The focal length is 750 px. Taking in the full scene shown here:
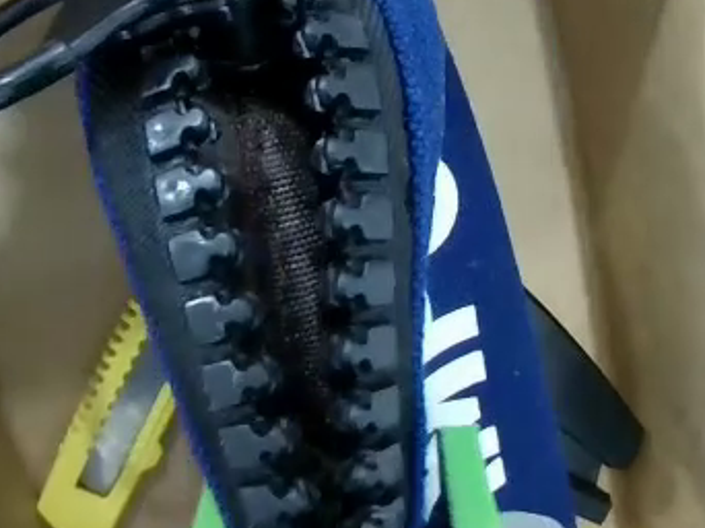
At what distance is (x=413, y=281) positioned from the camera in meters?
0.091

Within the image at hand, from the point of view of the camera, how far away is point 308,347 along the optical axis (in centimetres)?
9.1

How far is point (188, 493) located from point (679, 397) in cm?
14.1

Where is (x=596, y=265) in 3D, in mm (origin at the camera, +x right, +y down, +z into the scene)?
(75, 0, 220)

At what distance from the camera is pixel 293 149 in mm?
88

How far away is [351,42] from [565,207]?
14.9 cm

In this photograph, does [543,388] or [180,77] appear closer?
[180,77]

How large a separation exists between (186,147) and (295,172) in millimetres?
13

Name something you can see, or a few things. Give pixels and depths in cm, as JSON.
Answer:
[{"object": "yellow utility knife", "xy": [116, 436], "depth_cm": 18.9}, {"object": "black stapler", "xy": [586, 413], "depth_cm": 19.8}, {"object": "box floor", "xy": [11, 285], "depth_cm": 18.2}]

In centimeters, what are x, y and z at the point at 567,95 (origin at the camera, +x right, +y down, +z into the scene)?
(6.3, -4.9, 20.9)

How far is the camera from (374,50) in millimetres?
86

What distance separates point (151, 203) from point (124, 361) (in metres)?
0.112

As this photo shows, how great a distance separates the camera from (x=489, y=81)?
205 millimetres

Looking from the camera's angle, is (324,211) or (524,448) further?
(524,448)

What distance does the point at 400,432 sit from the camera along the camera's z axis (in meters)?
0.094

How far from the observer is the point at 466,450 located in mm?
130

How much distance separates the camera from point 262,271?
0.292 feet
